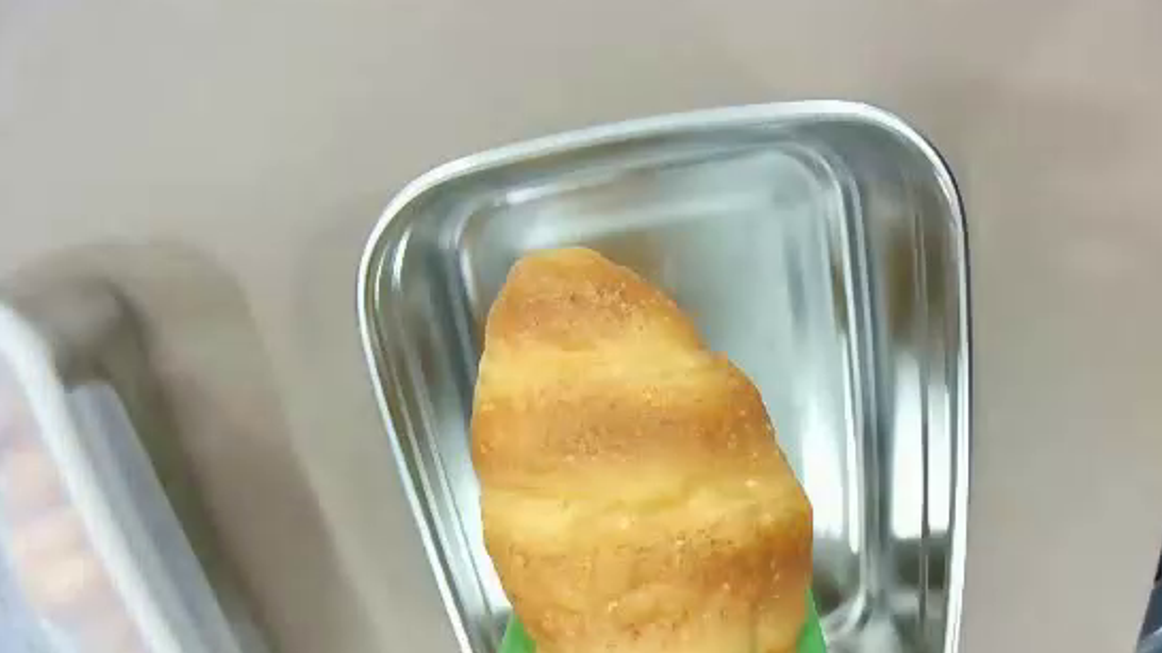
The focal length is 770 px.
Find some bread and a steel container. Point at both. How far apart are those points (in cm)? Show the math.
Bread: at (637, 494), depth ≈ 10.5 cm
Steel container: at (890, 303), depth ≈ 18.9 cm
Offset across the image ≈ 7.2 cm
Depth offset = 18.9 − 10.5 = 8.4 cm
Distance = √(offset across the image² + depth offset²) = √(7.2² + 8.4²) = 11.1 cm
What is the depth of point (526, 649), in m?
0.117
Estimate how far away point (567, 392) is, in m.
0.107
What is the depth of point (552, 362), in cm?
10.9
